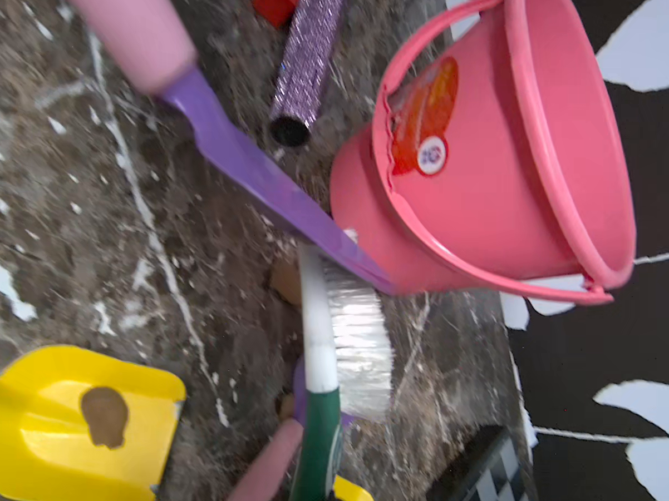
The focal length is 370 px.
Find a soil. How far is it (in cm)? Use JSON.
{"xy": [104, 416], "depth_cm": 19.5}
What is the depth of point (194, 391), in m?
0.24
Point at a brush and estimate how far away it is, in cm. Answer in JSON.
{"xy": [360, 343], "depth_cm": 12.1}
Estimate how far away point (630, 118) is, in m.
0.46
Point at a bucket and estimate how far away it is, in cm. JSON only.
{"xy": [477, 193], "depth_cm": 23.5}
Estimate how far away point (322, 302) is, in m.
0.13
